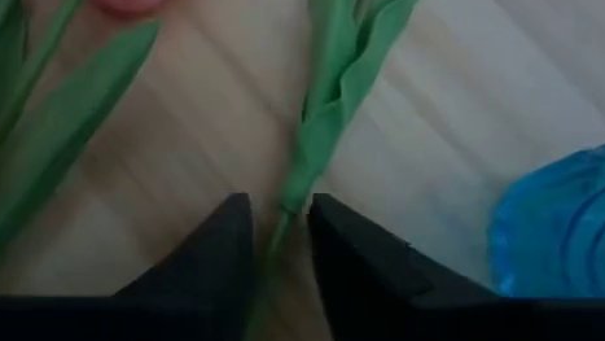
Q: Left or right: where is the blue vase at (575, 214) relative to the jaws? Return JSON.
A: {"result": "right"}
